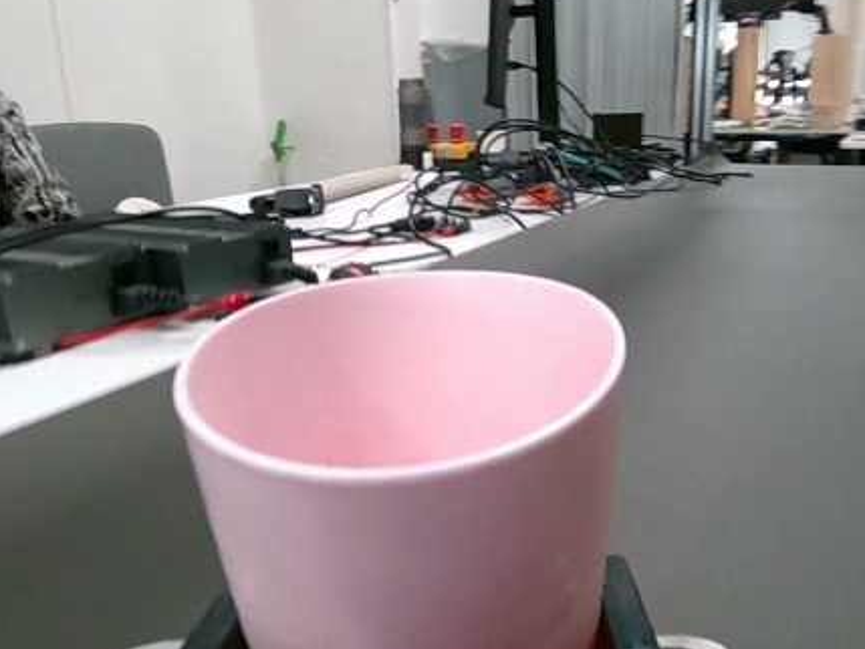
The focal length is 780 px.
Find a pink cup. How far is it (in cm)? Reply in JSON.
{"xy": [402, 436], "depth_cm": 15.8}
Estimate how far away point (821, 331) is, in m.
0.506
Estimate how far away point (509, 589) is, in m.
0.102
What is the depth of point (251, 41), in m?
2.788
